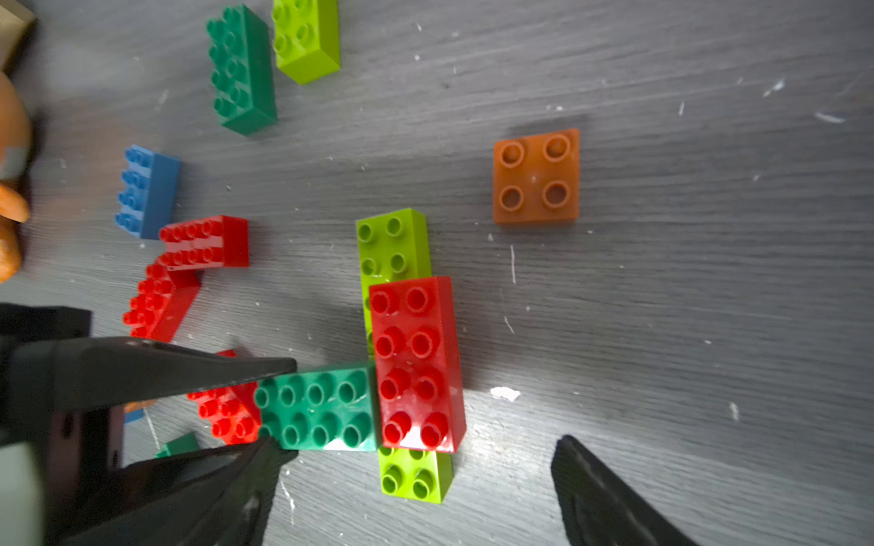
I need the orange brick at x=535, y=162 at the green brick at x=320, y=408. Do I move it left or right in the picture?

Left.

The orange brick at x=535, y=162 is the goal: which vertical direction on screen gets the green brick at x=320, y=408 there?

Up.

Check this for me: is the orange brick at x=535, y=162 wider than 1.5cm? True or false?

True.

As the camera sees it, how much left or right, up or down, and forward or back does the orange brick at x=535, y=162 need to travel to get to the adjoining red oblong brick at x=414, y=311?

4.8cm left, 5.5cm down and 0.0cm back.

